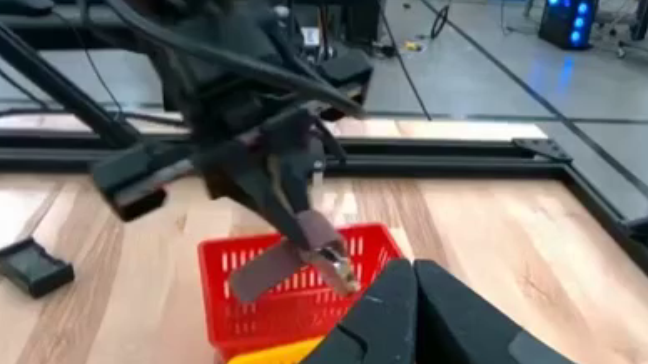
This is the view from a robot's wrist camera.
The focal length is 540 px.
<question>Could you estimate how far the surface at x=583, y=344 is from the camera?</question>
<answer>16.6 in</answer>
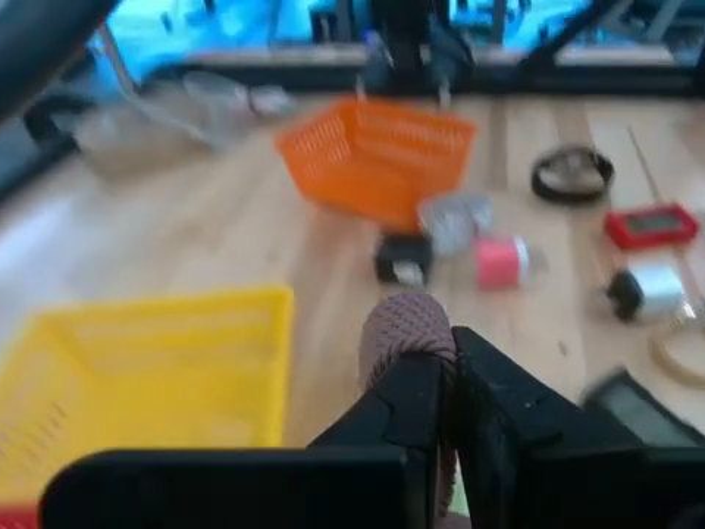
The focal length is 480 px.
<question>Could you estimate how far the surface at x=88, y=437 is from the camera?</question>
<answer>11.2 in</answer>
